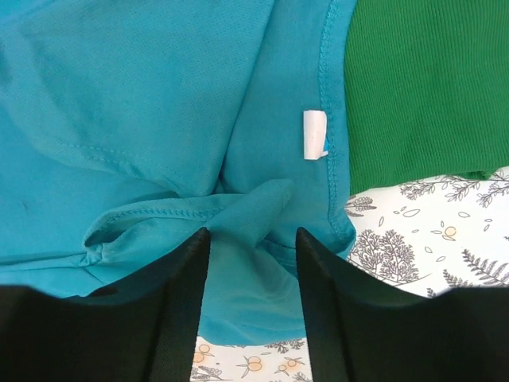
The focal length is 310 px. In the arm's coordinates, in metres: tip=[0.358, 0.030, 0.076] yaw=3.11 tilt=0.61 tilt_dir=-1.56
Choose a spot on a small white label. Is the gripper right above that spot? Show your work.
Small white label: pixel (315, 135)
Going straight down, the gripper lands at: (253, 223)
Gap right in the picture: about 0.033 m
Gap up in the picture: about 0.045 m
Picture right, in the arm's axes = (cos(yaw), sin(yaw)) = (cos(3.11), sin(3.11)) = (-1.000, 0.032)
Picture up, in the arm's axes = (-sin(yaw), cos(yaw)) = (-0.032, -1.000)
Move = gap right * picture right + gap up * picture up = 0.033 * (-1.000, 0.032) + 0.045 * (-0.032, -1.000) = (-0.034, -0.044) m
New position = tip + move = (0.358, 0.030) + (-0.034, -0.044) = (0.324, -0.014) m
Length of the move = sqrt((-0.034)^2 + (-0.044)^2) = 0.056 m
Lined up (within 0.02 m)? 0.056 >= 0.02, so no
